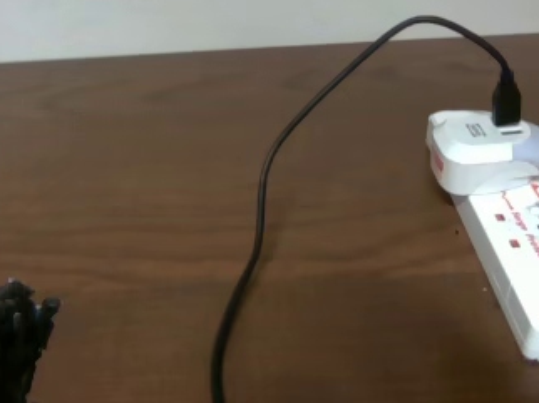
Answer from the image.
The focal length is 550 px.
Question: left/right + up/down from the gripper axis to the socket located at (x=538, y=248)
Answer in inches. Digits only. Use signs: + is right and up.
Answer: (5.2, -4.3)

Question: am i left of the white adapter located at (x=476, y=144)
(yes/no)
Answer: Yes.

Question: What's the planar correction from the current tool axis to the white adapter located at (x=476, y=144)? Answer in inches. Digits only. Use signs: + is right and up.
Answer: (4.3, -2.9)

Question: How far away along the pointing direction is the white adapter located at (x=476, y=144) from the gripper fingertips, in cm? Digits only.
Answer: 22.7

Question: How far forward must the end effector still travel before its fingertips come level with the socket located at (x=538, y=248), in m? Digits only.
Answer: 0.170

